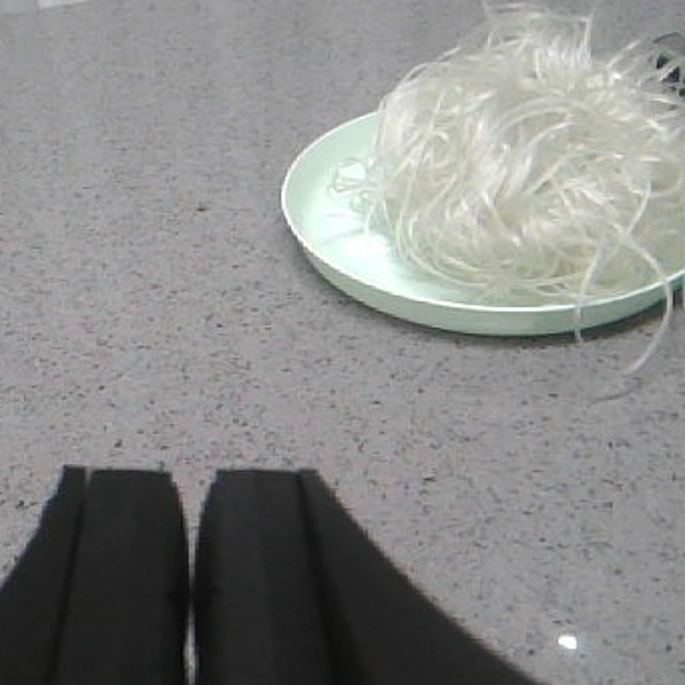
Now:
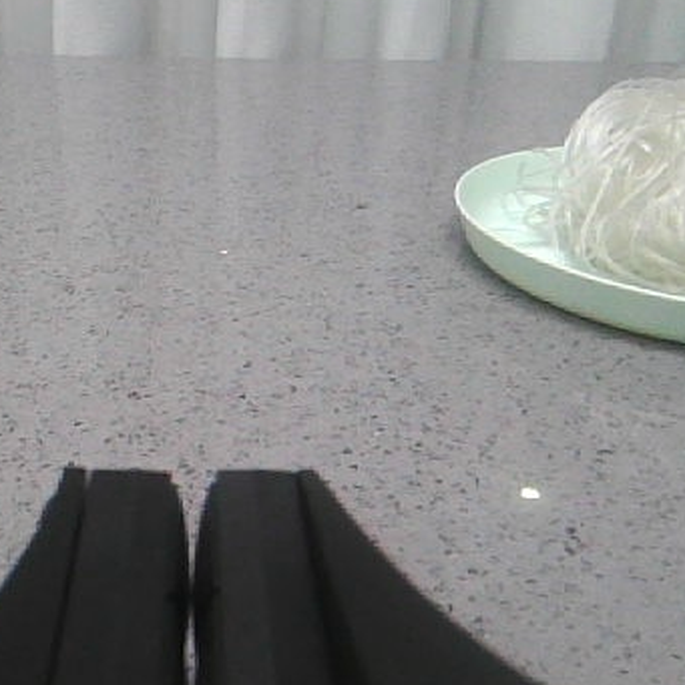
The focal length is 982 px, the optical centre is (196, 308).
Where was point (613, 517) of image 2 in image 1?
[436, 555]
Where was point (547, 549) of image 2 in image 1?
hidden
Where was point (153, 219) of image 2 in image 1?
[9, 266]
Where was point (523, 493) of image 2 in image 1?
hidden
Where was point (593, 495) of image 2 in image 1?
[420, 534]
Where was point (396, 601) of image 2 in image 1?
on the gripper
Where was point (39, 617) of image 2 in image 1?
on the gripper
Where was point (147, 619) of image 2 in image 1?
on the gripper
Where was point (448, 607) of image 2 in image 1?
out of view
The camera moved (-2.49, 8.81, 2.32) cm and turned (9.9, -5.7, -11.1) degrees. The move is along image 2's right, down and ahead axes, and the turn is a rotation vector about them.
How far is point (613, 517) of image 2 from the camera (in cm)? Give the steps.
In image 1: (436, 555)
Lens distortion: small
With the camera's turn undone = (436, 555) rotated by (-9.9, 5.7, 11.1) degrees = (487, 812)
Parallax in y = 812 - 517 = 295 px
Pixels from centre = 812 - 308 = 504 px
Depth = (focal length · move down - pixels from centre · move ahead) / parallax = (982 · 8.81 - 504 · 2.32) / 295 = (8651.42 - 1169.28) / 295 = 7482.14 / 295 = 25.4 cm
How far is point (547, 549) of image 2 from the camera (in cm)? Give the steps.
In image 1: hidden, so can't triangulate
Depth by eye ≈ 24.1 cm
